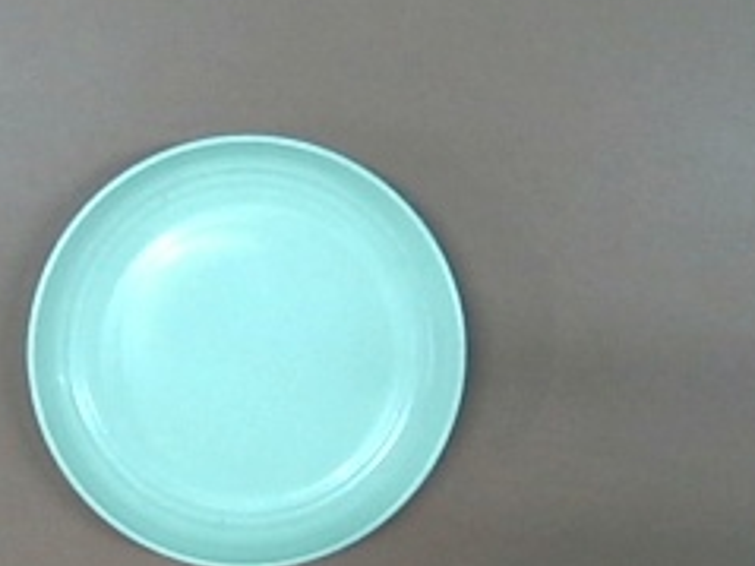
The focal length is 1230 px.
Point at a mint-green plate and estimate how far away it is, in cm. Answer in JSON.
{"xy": [247, 311], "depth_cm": 57.2}
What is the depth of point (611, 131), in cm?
56.3
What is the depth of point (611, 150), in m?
0.564
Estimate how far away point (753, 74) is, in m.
0.558
